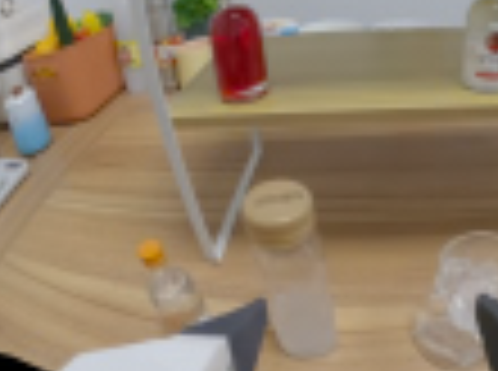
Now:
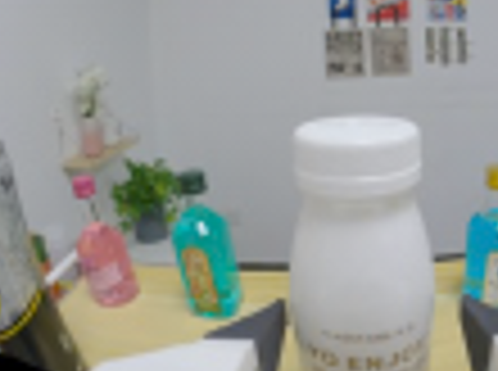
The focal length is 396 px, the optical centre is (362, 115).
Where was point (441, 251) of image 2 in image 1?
hidden
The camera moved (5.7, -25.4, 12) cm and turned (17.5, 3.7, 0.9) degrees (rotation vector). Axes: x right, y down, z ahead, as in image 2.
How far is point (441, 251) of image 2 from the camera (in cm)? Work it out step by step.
Match in image 1: hidden, so can't triangulate
Estimated depth ≈ 214.1 cm
